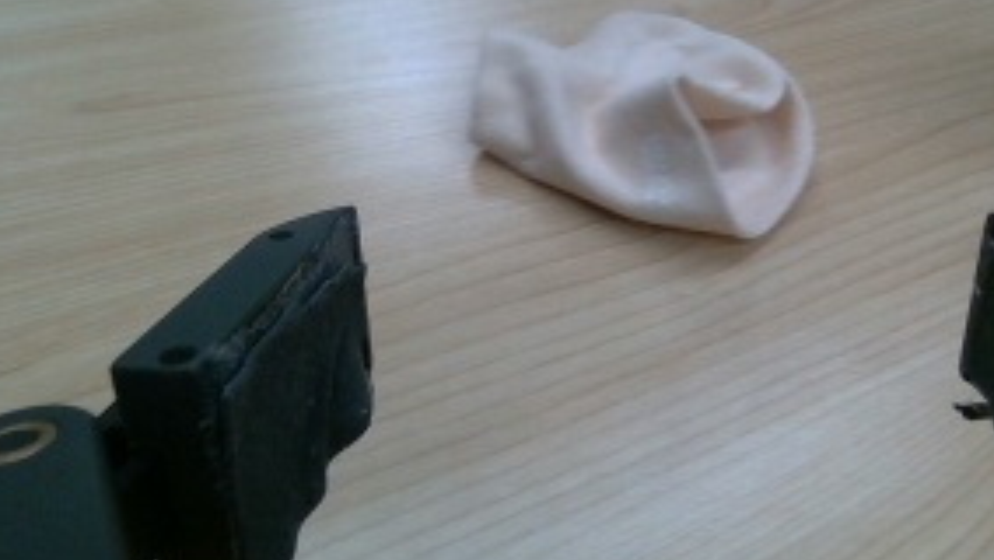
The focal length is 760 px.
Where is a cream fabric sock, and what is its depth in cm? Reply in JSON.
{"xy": [649, 117], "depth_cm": 20.9}
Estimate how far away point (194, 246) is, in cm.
19.5
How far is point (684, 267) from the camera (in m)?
0.210
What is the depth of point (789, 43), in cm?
29.7
